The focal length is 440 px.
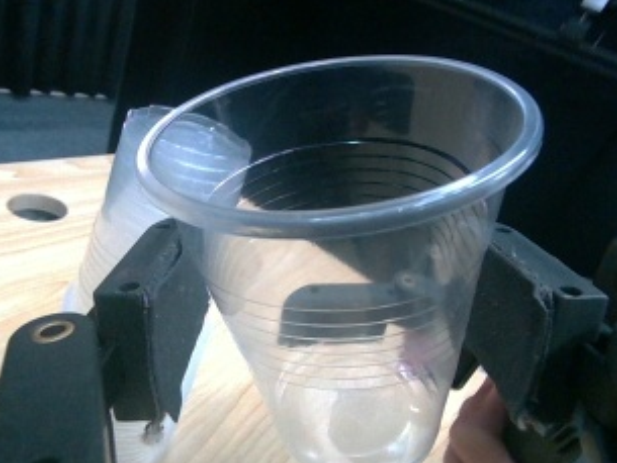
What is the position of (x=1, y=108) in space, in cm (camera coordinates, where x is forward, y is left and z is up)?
(189.0, 138.7, 55.8)

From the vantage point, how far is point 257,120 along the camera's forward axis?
0.13 meters

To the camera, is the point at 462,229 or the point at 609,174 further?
the point at 609,174

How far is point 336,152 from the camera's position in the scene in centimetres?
13.7

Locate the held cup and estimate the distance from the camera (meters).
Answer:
(344,312), 0.076 meters

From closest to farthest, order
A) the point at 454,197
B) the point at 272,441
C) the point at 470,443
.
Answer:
1. the point at 454,197
2. the point at 470,443
3. the point at 272,441

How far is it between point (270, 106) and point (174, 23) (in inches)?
59.09

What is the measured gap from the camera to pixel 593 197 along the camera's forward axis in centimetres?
91.0

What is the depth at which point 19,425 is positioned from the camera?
0.05 m

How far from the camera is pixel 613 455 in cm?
6.9

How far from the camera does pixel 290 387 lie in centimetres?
9.1

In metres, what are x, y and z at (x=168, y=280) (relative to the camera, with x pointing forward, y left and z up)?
(0.083, 0.027, -0.009)

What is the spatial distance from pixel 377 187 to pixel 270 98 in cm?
4.2

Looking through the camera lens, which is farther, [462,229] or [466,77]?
[466,77]

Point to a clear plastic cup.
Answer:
(344, 255)

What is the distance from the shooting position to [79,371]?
61 mm

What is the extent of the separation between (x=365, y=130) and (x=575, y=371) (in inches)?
3.15

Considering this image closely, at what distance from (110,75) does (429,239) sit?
2747 mm

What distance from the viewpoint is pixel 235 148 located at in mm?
124
